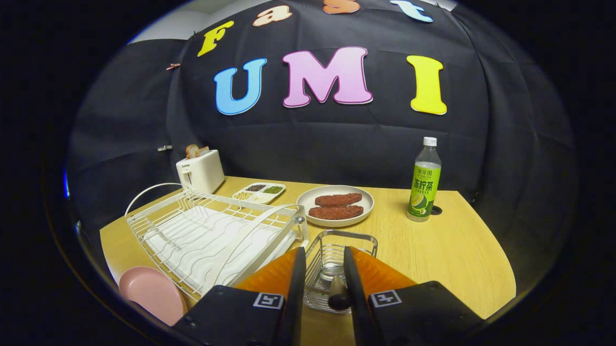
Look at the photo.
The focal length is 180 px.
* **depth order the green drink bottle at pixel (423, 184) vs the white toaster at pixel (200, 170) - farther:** the white toaster
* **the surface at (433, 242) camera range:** 0.253 metres
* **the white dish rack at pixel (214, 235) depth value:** 0.321 metres
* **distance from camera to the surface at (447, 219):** 0.310 metres
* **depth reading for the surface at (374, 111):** 0.571 metres
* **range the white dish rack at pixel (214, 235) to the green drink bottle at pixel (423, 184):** 0.465 metres
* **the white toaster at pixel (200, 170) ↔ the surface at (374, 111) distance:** 0.656 metres
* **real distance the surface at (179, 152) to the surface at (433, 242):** 1.236 metres
